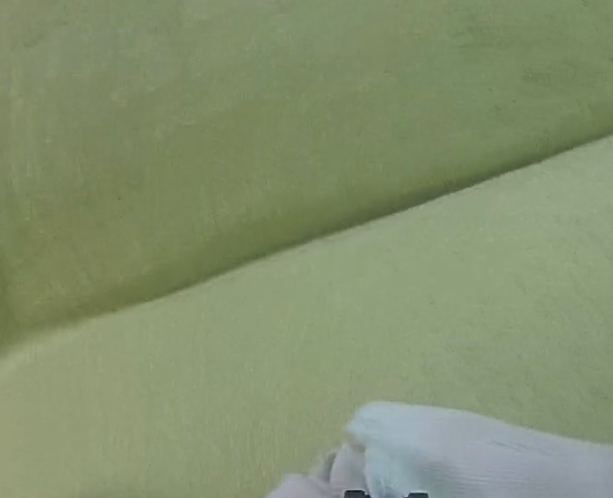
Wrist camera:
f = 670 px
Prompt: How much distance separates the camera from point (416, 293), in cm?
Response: 26.6

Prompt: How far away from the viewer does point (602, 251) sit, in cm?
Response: 24.0

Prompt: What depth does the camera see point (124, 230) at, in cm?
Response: 46.7

